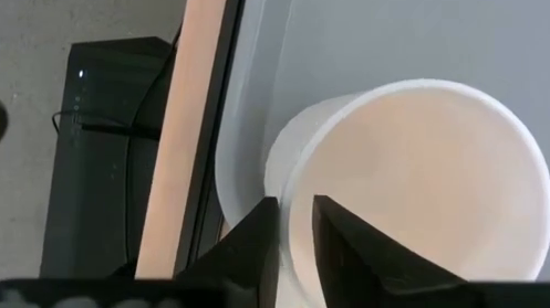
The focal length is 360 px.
If the gripper must move toward the white cup near column 415, row 150, should it shift right or left in this view? right
If the tray near column 491, row 19 is the target, which direction of camera turn would worsen the aim, left or right? left
If this photo were rotated a quarter turn anticlockwise, which part would the white cup near column 415, row 150 end up in, top or bottom? top
